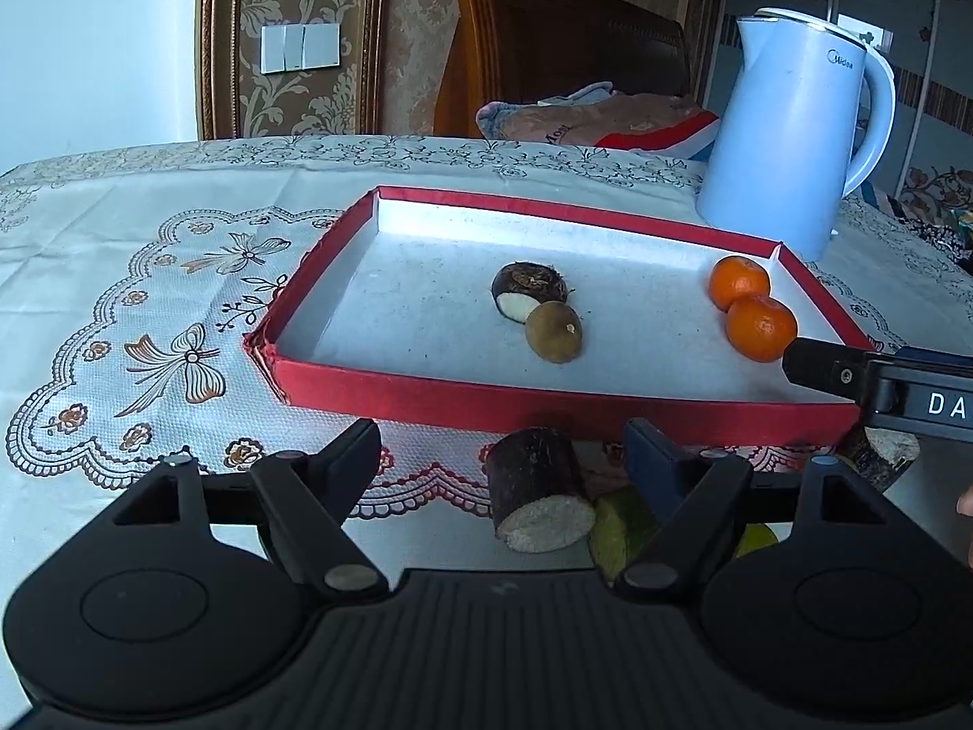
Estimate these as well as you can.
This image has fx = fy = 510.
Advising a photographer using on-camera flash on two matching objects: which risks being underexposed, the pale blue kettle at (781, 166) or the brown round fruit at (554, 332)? The pale blue kettle
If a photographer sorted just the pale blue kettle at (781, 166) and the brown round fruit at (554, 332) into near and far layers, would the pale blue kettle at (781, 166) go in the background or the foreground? The background
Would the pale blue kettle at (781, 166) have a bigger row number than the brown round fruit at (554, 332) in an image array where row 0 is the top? No
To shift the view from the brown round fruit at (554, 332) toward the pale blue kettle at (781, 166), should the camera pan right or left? Right
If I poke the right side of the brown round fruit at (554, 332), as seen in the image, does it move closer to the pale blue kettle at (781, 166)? No
